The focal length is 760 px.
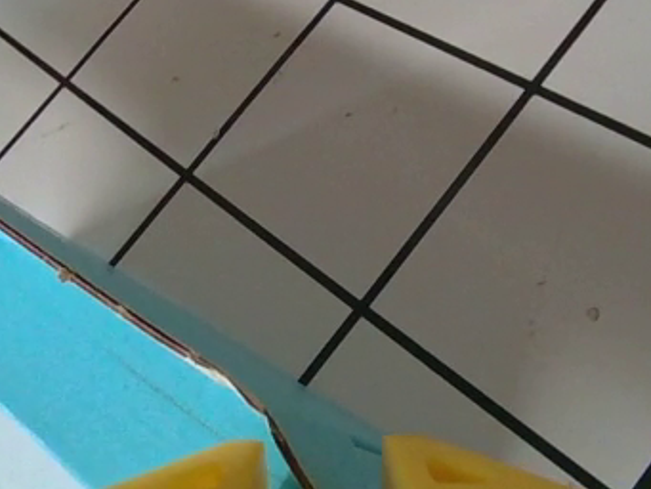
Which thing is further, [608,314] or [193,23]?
[193,23]

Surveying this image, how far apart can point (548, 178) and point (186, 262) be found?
0.14 metres

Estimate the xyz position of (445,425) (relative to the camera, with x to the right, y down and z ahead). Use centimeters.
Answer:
(3.7, 5.5, 23.6)

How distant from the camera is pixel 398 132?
0.28 m

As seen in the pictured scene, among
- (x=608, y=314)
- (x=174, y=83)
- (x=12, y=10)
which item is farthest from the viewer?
(x=12, y=10)

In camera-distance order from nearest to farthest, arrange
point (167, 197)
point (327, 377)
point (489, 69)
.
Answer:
point (327, 377) < point (489, 69) < point (167, 197)

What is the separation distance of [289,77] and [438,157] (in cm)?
7.9

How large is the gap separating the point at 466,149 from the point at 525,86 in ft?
0.10

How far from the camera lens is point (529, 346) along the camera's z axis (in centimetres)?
23.6

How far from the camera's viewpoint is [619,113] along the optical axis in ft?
0.83

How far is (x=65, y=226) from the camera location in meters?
0.32

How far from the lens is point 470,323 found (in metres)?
0.24

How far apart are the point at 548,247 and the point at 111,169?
0.617ft

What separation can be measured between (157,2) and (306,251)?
0.16 m

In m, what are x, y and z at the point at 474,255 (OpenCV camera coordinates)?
(0.050, 0.003, 0.254)

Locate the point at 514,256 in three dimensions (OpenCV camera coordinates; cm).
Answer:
(6.2, 0.4, 24.8)

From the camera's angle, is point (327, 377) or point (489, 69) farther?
point (489, 69)

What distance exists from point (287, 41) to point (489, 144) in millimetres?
105

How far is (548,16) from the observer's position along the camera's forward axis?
0.915ft

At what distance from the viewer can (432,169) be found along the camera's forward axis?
27.2 cm

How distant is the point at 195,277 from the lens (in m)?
0.29

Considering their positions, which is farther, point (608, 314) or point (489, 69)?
point (489, 69)

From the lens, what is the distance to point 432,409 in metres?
0.24
